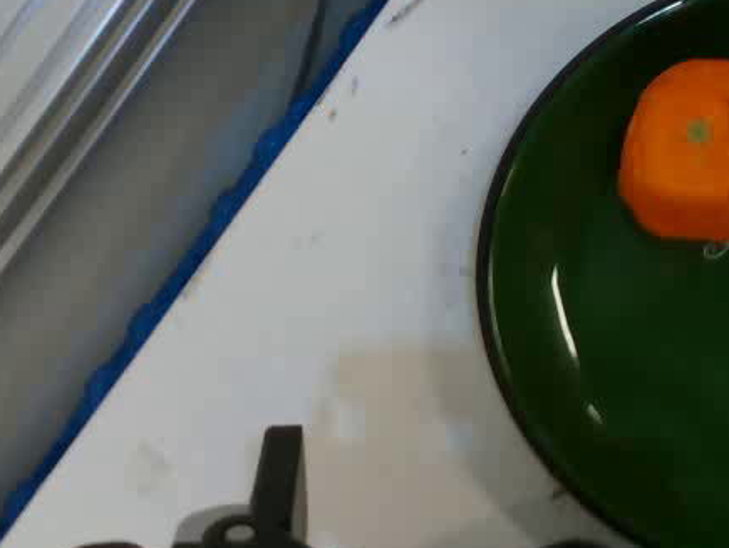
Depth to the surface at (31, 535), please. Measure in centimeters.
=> 43.4
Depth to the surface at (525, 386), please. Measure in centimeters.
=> 36.8
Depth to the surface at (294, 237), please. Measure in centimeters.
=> 42.4
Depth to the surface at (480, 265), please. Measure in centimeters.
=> 37.8
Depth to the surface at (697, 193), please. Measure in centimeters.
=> 35.7
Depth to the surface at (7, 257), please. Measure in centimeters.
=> 46.7
